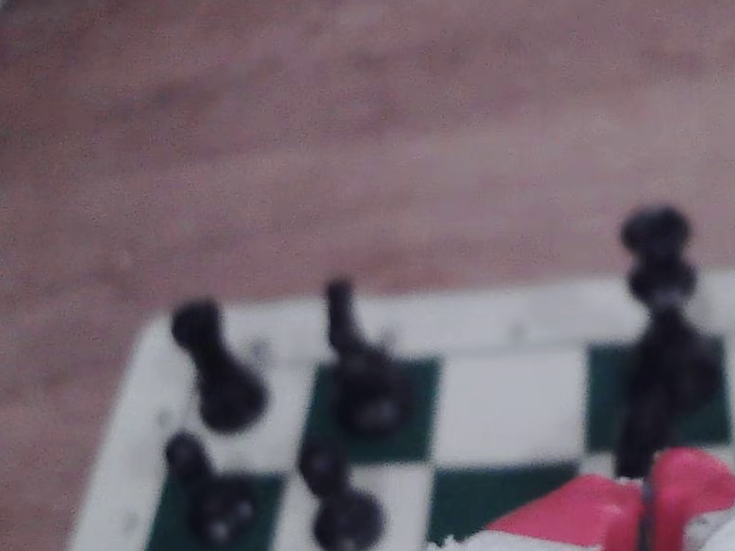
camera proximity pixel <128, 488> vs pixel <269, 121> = Pixel <128, 488>
